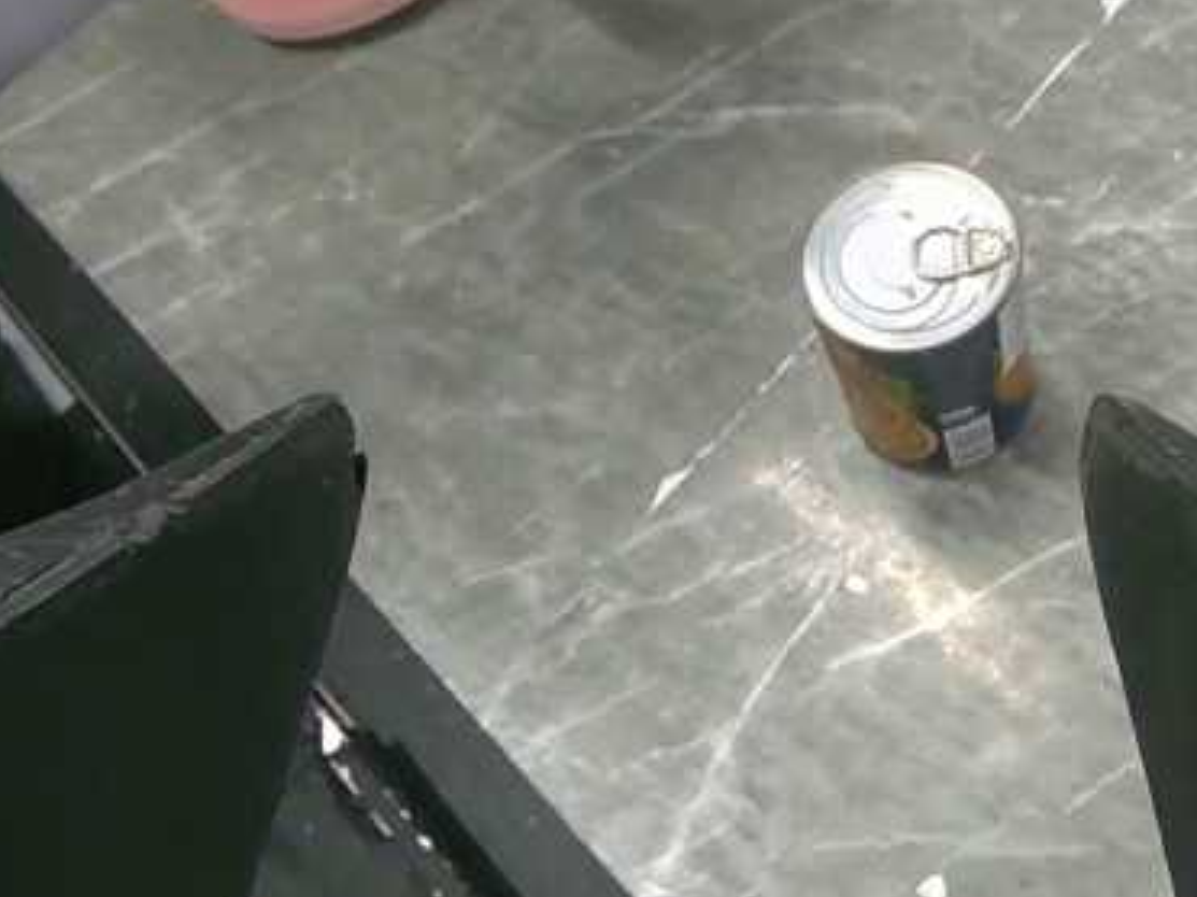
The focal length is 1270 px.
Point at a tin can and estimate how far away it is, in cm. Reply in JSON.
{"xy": [911, 262], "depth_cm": 41.7}
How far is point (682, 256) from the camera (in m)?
0.570
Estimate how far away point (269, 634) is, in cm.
12.3
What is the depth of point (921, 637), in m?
0.460
